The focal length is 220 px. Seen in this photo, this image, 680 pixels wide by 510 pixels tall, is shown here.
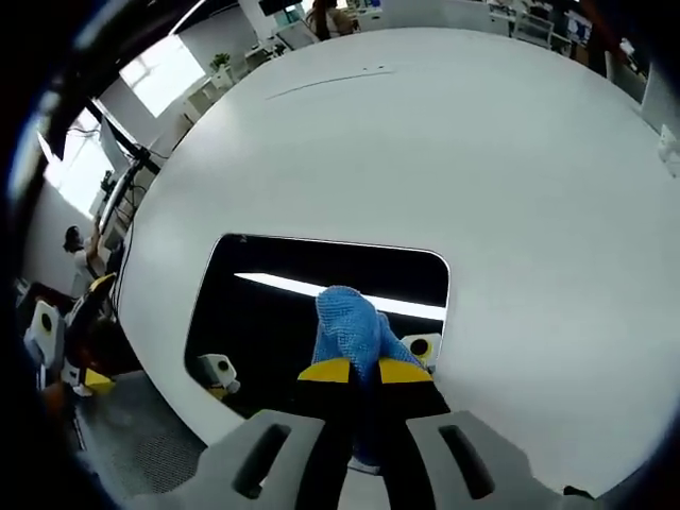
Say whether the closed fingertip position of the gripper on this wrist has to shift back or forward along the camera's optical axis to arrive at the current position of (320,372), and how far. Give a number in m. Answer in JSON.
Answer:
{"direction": "back", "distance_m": 0.043}

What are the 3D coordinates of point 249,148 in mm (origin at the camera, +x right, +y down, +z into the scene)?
(-166, -179, 302)

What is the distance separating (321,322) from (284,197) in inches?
6.17

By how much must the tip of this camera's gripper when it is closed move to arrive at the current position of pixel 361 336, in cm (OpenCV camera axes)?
(-0.7, -1.9, -2.7)

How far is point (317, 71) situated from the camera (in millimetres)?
405

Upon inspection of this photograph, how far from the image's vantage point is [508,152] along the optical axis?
17.0 centimetres

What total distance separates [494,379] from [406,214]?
141 mm

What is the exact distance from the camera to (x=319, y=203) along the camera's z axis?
203mm

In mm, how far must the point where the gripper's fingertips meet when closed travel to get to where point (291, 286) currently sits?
78

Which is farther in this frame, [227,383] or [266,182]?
[266,182]

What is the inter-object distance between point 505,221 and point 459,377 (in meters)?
0.122

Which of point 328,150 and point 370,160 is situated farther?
point 328,150

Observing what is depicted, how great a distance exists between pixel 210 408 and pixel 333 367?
0.174 meters

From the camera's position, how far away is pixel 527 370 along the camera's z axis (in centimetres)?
10.1

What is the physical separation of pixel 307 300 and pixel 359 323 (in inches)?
2.61

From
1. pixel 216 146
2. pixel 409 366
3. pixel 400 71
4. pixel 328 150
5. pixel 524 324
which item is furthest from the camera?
pixel 216 146

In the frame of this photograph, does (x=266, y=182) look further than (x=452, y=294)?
Yes

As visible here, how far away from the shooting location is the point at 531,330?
0.110 metres

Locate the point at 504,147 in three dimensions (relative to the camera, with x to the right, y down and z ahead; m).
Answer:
(0.161, -0.119, 0.174)

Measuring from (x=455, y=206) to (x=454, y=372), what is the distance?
0.124 meters

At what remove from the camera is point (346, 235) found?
0.179m

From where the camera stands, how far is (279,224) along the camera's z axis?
8.11 inches

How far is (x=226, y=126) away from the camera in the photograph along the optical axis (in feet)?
1.324

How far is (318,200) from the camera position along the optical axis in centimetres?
20.5

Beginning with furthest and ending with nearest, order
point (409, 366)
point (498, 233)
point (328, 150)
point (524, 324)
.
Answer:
point (328, 150) → point (498, 233) → point (524, 324) → point (409, 366)

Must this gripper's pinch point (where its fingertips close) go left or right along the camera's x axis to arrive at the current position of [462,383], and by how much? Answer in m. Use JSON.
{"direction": "right", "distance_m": 0.059}

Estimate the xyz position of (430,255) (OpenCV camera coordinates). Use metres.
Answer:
(0.054, -0.002, 0.145)
